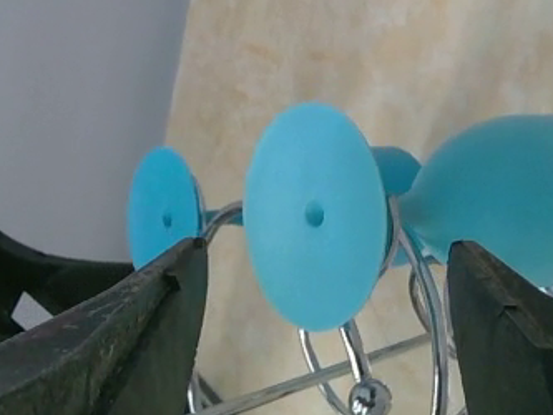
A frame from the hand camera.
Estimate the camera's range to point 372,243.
That's 7.8 in.

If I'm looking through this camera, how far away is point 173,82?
Around 33.9 in.

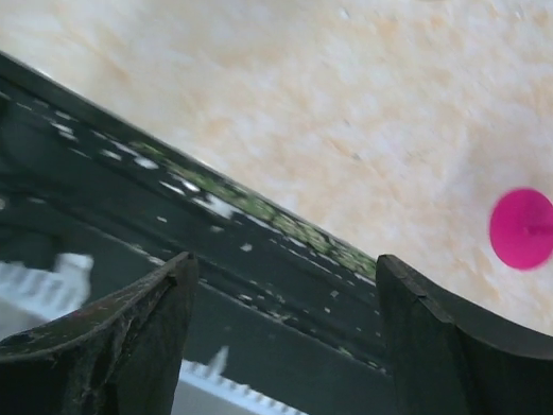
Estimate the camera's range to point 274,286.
That's 12.3 in.

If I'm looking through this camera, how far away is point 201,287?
Around 11.9 in.

